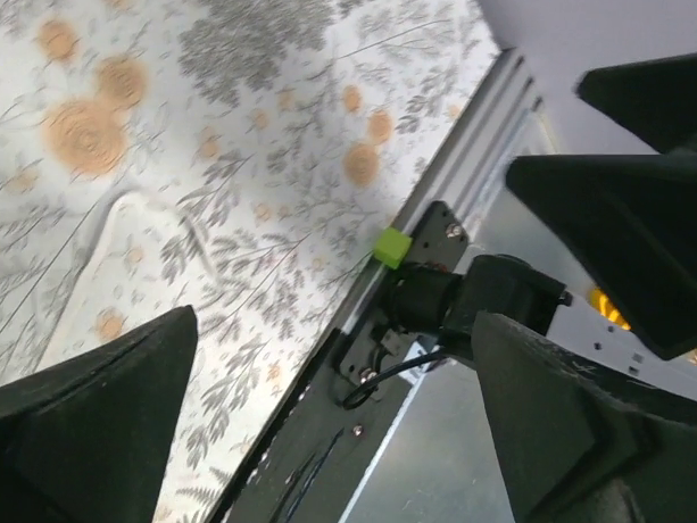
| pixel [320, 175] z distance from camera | 40.7 centimeters |
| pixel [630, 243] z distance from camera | 15.5 centimeters |
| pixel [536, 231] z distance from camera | 62.7 centimeters |
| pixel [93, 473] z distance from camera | 8.8 centimeters |
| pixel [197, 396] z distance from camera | 35.9 centimeters |
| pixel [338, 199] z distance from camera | 42.2 centimeters |
